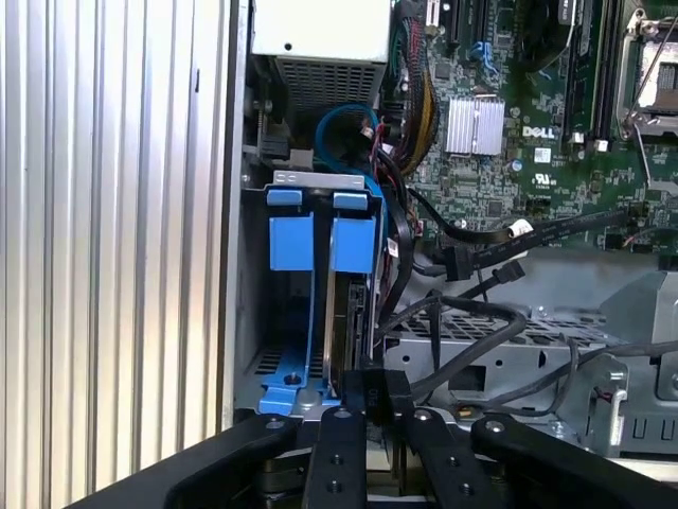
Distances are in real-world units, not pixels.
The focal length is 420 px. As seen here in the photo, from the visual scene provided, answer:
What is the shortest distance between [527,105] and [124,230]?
349 millimetres

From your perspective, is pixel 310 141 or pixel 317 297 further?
pixel 310 141

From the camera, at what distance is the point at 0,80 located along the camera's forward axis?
0.343 meters

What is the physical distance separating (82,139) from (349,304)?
287 millimetres

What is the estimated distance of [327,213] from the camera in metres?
0.214

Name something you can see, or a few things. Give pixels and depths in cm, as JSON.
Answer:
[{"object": "green motherboard", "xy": [498, 190], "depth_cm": 34.0}, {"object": "small black plug", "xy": [370, 384], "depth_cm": 15.9}, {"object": "disk", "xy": [344, 314], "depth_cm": 21.4}]

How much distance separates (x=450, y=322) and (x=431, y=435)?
0.222 metres

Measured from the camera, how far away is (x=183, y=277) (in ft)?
1.183

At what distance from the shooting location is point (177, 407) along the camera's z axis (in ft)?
1.214

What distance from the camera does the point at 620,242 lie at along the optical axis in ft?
1.093

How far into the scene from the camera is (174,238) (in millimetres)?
358

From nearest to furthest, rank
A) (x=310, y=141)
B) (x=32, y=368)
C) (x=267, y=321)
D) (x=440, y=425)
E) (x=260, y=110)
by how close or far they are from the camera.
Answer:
(x=440, y=425)
(x=260, y=110)
(x=310, y=141)
(x=267, y=321)
(x=32, y=368)

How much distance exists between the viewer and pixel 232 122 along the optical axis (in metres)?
0.188

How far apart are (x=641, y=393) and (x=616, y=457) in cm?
7.7

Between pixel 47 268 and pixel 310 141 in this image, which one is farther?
pixel 47 268

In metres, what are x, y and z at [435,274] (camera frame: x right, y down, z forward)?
(0.078, 0.012, 0.339)

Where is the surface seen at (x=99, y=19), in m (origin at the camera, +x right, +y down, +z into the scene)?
(-0.199, -0.197, 0.342)

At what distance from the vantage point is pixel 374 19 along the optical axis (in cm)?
18.8
